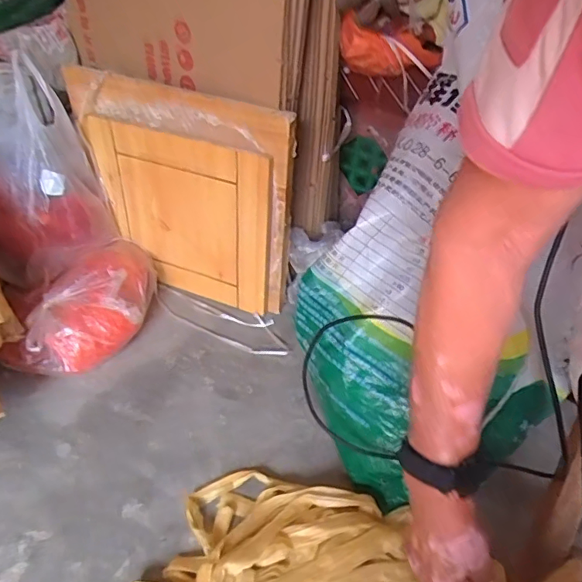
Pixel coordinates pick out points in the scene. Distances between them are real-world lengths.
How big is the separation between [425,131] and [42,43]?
620 millimetres

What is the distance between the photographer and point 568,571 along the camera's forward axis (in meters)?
0.49

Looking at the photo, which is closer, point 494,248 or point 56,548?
point 494,248

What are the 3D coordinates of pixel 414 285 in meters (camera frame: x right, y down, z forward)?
(0.155, -0.006, 0.628)

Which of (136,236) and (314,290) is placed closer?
(314,290)

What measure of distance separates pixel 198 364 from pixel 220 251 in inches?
7.51

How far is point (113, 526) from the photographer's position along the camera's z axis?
624mm

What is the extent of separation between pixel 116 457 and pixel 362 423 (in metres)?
0.34

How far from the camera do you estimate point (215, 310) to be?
0.89 m

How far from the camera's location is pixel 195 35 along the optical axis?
1.08 m

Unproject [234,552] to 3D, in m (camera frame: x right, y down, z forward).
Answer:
(-0.063, 0.290, 0.554)

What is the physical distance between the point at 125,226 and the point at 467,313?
700mm

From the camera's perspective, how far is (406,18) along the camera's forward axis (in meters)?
0.70

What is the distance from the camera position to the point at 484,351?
1.154 feet

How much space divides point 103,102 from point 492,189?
0.66m

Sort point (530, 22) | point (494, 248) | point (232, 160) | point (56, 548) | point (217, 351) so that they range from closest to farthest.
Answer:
1. point (530, 22)
2. point (494, 248)
3. point (56, 548)
4. point (232, 160)
5. point (217, 351)

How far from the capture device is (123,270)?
0.82 meters

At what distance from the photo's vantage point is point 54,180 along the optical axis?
766 mm

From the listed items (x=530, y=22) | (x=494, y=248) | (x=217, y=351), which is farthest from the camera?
(x=217, y=351)

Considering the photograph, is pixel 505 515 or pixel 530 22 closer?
pixel 530 22

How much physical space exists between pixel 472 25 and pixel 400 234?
9.71 inches

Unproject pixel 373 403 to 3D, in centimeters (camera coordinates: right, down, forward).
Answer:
(10.4, 14.1, 62.8)

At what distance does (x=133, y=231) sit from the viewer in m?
0.89
